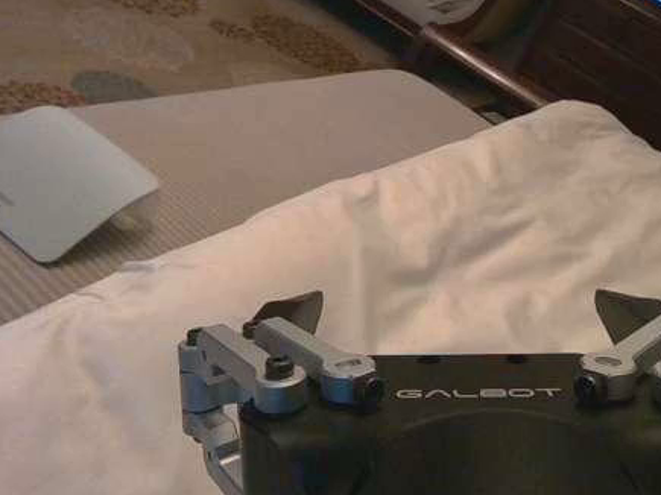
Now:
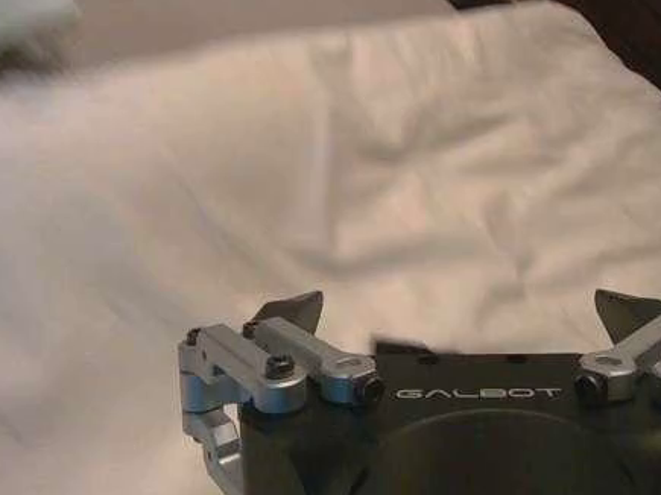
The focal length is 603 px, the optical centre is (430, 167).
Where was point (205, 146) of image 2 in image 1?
[265, 295]
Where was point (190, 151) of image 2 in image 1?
[254, 300]
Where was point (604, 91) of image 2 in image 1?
[627, 178]
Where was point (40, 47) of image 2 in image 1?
[130, 220]
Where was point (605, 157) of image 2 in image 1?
[628, 243]
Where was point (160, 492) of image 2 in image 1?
out of view
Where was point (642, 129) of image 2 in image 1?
out of view
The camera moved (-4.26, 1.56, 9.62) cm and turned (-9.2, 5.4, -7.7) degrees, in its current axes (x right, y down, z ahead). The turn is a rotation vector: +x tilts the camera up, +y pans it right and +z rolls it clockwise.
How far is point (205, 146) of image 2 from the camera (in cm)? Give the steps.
Match in image 1: (265, 295)
Lens distortion: small
Corrected for the turn = (265, 295) rotated by (9.2, -5.4, 7.7) degrees = (196, 172)
Disparity in y = 172 - 146 = 26 px
Pixels from centre = 172 - 167 = 5 px
Depth = (focal length * move down - pixels from centre * move ahead) / disparity = (603 * 1.56 - 5 * 9.62) / 26 = (940.68 - 48.1) / 26 = 892.58 / 26 = 34.3 cm
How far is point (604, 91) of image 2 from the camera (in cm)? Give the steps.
Match in image 1: (627, 178)
Lens distortion: small
Corrected for the turn = (627, 178) rotated by (9.2, -5.4, 7.7) degrees = (570, 104)
Disparity in x = 570 - 604 = -34 px
Pixels from centre = 570 - 430 = 140 px
Depth = (focal length * move right - pixels from centre * move ahead) / disparity = (603 * (-4.26) - 140 * 9.62) / (-34) = (-2568.78 - 1346.8) / (-34) = -3915.58 / (-34) = 115.2 cm
